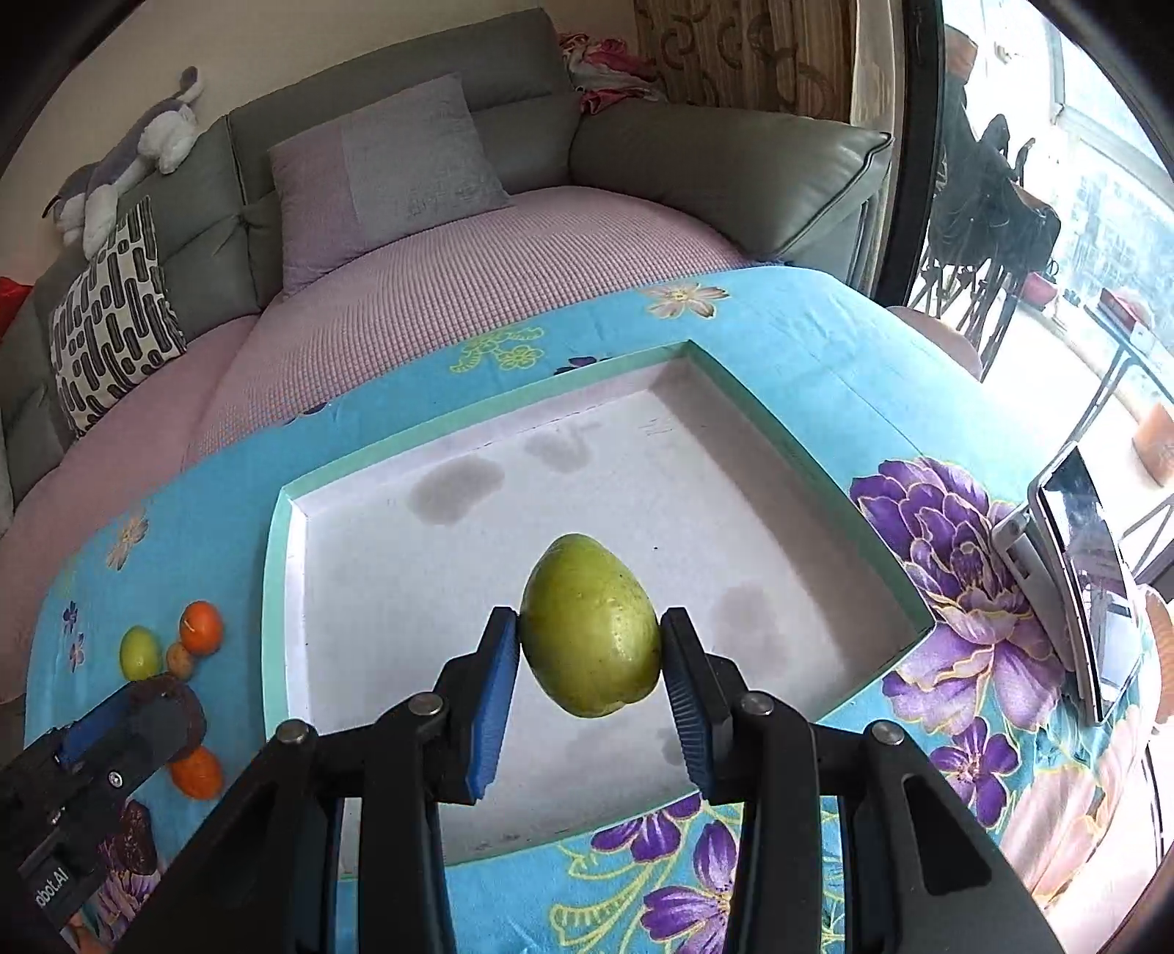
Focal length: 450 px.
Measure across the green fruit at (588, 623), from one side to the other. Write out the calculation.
Physical size ~ 3.6 cm
Edges: (524, 652), (648, 598)
Apparent size = sqrt((648 - 524)**2 + (652 - 598)**2) = 135 px
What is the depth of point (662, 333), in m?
0.338
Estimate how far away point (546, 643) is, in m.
0.109
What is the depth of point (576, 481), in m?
0.255
